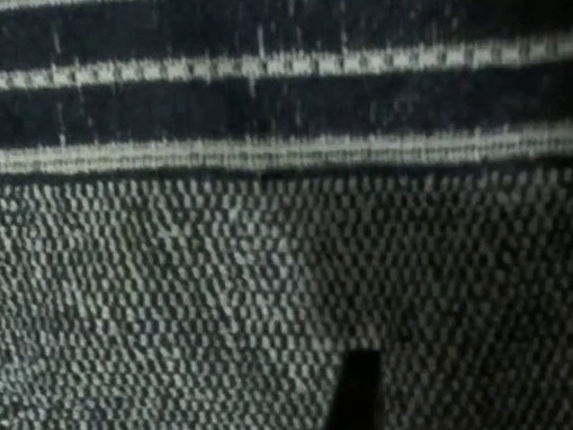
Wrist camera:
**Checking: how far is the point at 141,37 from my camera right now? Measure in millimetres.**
206

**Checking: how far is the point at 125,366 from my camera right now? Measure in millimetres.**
214

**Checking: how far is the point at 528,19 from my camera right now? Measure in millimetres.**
170

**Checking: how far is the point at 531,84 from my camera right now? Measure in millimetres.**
171

